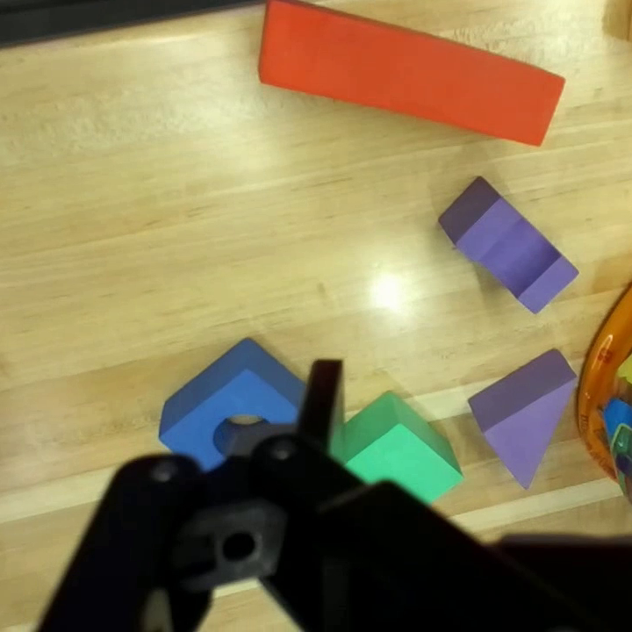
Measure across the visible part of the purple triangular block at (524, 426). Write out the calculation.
True size: about 6.2 cm
Edge pixels: (491, 447), (568, 400)
Size in the image = sqrt((568 - 491)^2 + (447 - 400)^2) = 90 px
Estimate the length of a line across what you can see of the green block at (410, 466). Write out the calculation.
True size: about 8.3 cm
Edge pixels: (356, 414), (441, 496)
Size in the image = sqrt((441 - 356)^2 + (496 - 414)^2) = 118 px
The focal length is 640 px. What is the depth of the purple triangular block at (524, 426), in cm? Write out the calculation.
Distance = focal length * true size / size in the image = 640 * 6.2 / 90 = 44.1 cm
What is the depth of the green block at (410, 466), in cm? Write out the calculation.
Distance = focal length * true size / size in the image = 640 * 8.3 / 118 = 45.0 cm
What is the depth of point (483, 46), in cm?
34.7
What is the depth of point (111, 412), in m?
0.412
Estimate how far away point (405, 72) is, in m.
0.308
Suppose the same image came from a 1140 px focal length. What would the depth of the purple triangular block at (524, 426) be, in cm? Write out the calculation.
Distance = focal length * true size / size in the image = 1140 * 6.2 / 90 = 78.5 cm
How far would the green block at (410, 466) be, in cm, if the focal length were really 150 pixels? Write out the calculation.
Distance = focal length * true size / size in the image = 150 * 8.3 / 118 = 10.6 cm
